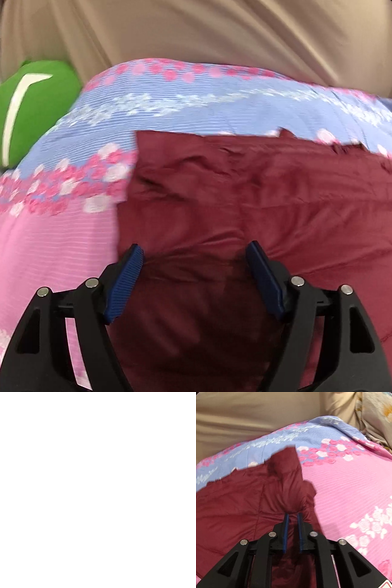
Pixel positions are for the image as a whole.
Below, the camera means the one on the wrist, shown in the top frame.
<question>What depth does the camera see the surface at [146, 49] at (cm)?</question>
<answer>roughly 34.3 centimetres</answer>
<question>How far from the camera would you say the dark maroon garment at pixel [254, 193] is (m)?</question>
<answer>roughly 0.151 metres</answer>
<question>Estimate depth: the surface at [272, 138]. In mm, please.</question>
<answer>roughly 192 millimetres</answer>
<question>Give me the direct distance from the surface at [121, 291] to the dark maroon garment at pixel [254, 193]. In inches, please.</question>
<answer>roughly 4.9 inches</answer>
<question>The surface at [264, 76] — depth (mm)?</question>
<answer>roughly 380 millimetres</answer>
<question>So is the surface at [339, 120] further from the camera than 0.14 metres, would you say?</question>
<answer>yes</answer>
